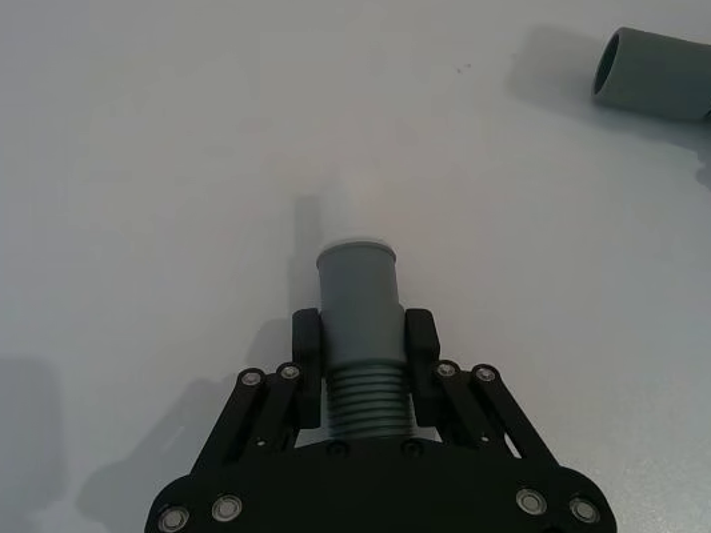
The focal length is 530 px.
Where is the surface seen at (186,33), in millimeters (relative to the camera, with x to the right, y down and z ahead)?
(-75, -103, 230)

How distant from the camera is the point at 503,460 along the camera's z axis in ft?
0.36

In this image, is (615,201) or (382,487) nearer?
(382,487)

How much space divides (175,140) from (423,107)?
10.5cm

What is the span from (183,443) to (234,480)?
71 millimetres

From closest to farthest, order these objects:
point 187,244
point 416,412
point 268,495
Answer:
point 268,495 < point 416,412 < point 187,244

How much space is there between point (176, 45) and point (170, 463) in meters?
0.17

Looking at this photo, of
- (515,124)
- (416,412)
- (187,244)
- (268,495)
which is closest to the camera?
(268,495)

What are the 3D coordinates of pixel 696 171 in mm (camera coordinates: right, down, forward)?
(151, -42, 234)

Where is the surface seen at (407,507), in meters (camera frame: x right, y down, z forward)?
(0.010, 0.045, 0.097)

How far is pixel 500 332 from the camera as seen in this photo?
19.0cm

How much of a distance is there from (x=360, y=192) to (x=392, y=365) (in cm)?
8.0

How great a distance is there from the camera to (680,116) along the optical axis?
0.23 metres

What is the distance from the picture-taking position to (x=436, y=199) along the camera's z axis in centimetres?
21.1

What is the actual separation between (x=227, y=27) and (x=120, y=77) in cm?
5.3

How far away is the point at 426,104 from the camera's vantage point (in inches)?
9.06

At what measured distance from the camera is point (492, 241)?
206 mm

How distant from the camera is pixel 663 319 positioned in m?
0.20

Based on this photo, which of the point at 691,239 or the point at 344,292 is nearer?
the point at 344,292

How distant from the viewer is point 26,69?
0.704 feet

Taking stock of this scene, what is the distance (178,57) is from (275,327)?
129 millimetres

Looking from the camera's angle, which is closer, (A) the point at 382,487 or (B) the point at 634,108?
(A) the point at 382,487

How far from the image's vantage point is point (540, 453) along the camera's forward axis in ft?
0.40
